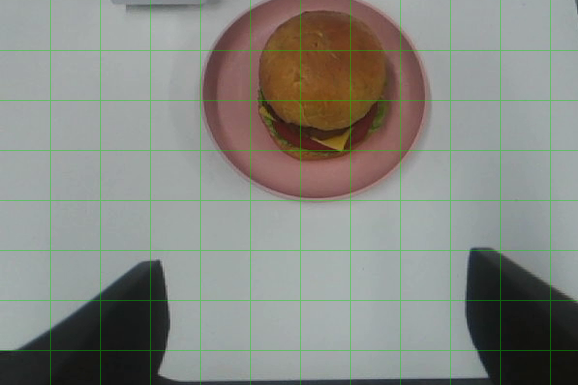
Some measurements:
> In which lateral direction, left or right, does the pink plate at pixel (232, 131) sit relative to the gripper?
left
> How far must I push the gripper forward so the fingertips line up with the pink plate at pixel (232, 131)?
approximately 13.0 in
